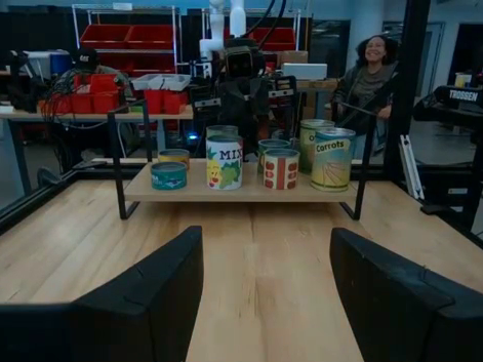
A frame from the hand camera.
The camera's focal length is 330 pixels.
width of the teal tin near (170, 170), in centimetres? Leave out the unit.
6
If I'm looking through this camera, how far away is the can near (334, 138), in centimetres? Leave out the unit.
55
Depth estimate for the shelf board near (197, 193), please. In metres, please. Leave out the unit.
0.57
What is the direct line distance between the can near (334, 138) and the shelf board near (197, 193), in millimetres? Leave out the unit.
246
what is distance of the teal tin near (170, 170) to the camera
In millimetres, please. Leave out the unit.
583
